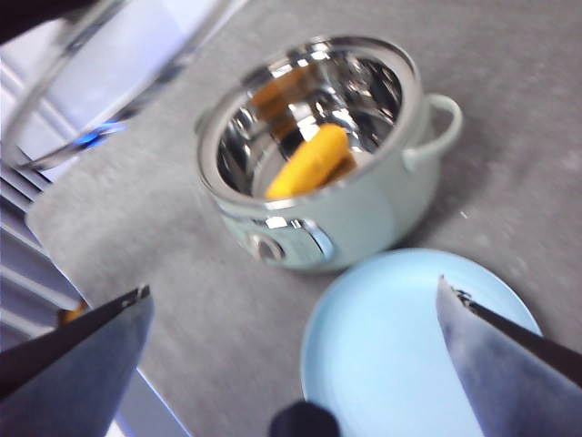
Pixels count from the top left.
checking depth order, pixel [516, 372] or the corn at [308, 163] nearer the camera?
Pixel [516, 372]

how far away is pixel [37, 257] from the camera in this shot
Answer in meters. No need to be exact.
Roughly 1.45 m

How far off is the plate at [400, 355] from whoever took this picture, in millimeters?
Roughly 370 mm

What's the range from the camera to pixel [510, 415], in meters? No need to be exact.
Roughly 0.09 m

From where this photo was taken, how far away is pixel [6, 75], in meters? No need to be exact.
Roughly 1.19 m

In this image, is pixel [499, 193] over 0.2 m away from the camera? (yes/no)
Yes

